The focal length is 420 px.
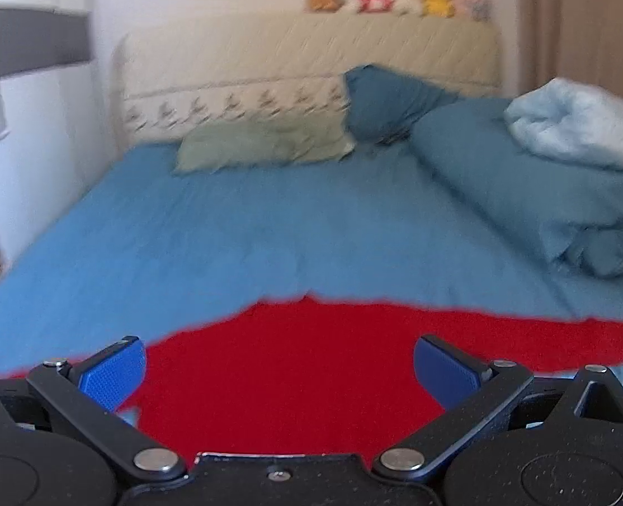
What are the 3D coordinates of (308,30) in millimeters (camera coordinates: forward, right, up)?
(1622, 1, 969)

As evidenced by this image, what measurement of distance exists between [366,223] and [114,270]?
591 millimetres

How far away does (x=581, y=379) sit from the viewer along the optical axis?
83mm

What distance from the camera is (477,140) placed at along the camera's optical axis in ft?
3.483

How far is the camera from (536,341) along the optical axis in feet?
1.866

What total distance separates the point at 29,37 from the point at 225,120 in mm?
908

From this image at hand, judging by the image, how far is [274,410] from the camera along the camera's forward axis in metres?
0.496

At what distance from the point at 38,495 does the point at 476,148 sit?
1156 millimetres

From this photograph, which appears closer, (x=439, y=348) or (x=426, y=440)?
(x=426, y=440)

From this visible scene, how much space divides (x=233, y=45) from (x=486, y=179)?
124.7 cm

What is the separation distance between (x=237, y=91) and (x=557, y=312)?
1515 millimetres

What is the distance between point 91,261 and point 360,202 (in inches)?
27.63

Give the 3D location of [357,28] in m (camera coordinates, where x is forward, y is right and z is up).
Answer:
(1.630, 0.217, 0.989)

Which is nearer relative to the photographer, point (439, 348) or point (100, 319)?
point (439, 348)

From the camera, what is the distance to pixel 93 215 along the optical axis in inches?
41.63

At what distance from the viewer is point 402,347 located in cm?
59.8

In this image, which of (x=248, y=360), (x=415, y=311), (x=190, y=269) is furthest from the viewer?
(x=190, y=269)

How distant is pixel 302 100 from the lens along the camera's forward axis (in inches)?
67.28

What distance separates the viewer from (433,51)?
1.681 metres

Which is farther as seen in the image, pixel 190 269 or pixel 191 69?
pixel 191 69

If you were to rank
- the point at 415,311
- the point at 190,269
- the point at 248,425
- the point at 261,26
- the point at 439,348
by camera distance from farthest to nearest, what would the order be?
the point at 261,26, the point at 190,269, the point at 415,311, the point at 248,425, the point at 439,348

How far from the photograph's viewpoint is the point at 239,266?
82.6cm

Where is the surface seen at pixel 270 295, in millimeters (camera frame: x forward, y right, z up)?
(737, -73, -76)
